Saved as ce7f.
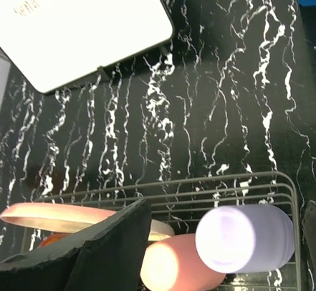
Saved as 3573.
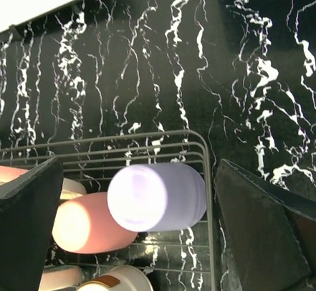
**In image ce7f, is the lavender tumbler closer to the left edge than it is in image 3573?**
no

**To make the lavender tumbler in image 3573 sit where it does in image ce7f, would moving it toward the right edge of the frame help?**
yes

